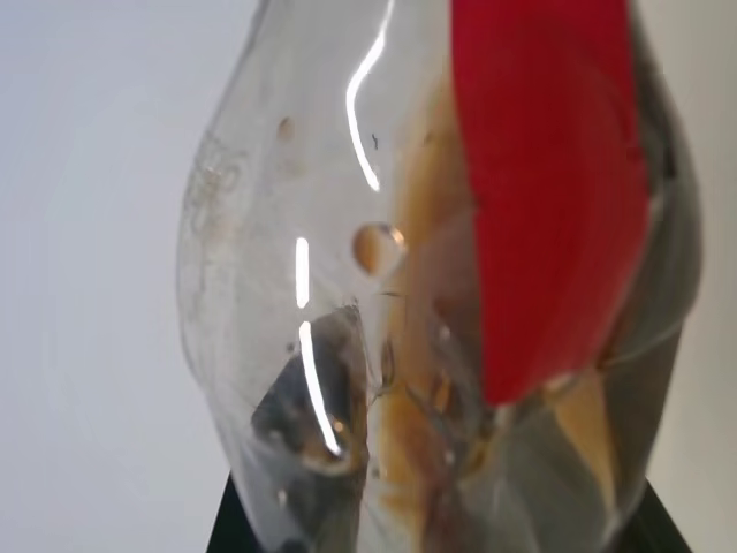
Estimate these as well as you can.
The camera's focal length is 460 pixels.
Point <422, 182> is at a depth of 7 in.
